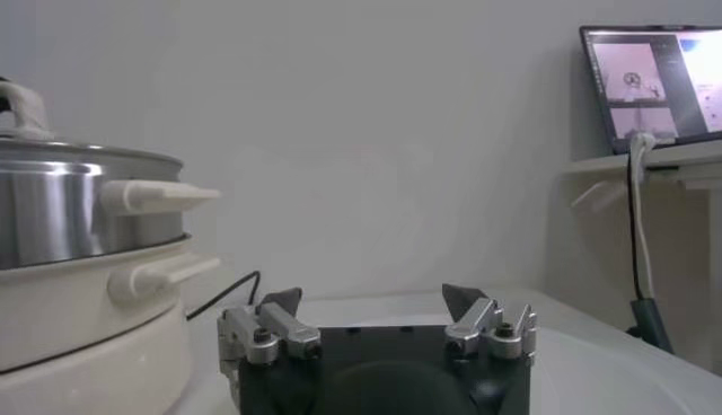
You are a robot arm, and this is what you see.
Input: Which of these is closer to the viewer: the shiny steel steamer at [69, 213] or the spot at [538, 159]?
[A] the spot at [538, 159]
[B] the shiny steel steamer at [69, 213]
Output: B
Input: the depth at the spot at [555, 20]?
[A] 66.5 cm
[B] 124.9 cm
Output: A
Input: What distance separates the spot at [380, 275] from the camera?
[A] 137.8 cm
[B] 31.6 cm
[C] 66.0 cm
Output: C
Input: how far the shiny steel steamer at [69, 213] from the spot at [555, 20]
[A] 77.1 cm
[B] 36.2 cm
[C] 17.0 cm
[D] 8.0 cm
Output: A
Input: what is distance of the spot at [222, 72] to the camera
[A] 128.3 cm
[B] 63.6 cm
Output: B
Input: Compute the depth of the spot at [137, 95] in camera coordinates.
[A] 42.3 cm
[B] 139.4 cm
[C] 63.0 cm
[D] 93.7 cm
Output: C
